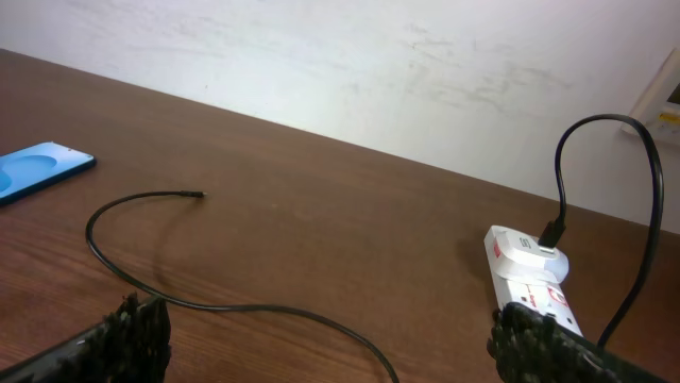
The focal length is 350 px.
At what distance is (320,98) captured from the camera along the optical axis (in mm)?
604

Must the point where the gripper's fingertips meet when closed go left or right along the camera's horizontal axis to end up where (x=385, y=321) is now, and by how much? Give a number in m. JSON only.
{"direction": "right", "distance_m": 0.043}

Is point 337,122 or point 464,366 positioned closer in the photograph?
point 464,366

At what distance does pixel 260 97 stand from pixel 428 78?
11.57 inches

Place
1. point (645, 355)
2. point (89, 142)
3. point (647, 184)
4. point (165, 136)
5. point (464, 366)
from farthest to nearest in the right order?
point (647, 184) → point (165, 136) → point (89, 142) → point (645, 355) → point (464, 366)

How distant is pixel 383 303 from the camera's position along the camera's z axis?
0.32 m

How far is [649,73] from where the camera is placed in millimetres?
496

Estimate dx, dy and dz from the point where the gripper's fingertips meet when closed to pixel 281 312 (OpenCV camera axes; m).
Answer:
(-0.047, 0.068, 0.196)

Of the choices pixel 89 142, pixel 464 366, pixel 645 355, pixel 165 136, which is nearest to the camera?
pixel 464 366

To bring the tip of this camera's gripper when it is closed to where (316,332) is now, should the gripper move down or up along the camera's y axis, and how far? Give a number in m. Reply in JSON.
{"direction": "down", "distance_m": 0.081}

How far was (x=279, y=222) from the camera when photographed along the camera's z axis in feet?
1.28

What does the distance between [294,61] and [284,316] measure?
1.438 feet

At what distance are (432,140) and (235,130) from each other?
33.9 centimetres

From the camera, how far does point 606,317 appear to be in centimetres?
36.7

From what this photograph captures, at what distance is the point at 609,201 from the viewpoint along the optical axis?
0.59 meters

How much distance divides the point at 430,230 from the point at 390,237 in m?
0.07

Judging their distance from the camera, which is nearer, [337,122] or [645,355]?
[645,355]

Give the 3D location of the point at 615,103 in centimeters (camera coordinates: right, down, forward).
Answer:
(42.6, -13.2, 52.1)

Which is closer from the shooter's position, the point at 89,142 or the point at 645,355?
the point at 645,355

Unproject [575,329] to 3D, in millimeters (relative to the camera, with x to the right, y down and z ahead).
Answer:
(218, 127, 312)

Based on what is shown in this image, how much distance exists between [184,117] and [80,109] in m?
0.15

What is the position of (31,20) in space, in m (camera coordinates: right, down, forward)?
(-0.568, -0.314, 0.636)

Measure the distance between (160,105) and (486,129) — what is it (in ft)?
1.83

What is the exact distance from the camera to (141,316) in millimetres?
82

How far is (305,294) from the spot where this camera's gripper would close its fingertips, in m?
0.23

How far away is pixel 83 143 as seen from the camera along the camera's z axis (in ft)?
1.47

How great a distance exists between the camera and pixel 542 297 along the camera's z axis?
33.2cm
